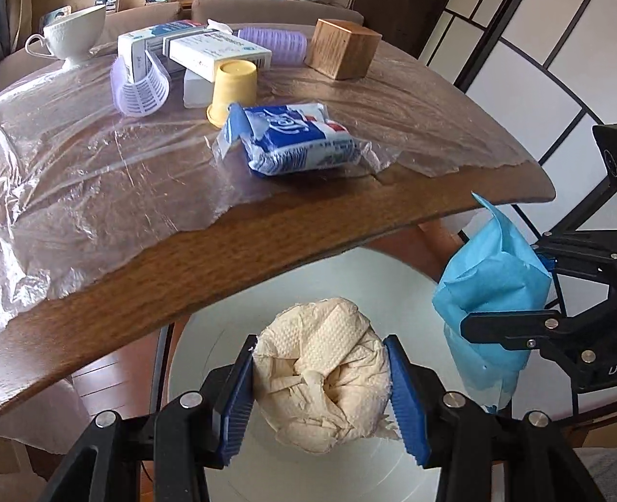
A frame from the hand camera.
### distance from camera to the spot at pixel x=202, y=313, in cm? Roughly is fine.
21 centimeters.

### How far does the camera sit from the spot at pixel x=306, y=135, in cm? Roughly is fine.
14 centimeters.

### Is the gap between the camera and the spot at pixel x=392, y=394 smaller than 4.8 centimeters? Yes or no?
No.

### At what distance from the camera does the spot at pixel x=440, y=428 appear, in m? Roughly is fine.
0.07 meters.

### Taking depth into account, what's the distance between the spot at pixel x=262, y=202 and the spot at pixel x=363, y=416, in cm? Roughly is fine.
11 centimeters.

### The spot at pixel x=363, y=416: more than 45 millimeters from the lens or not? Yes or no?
Yes.

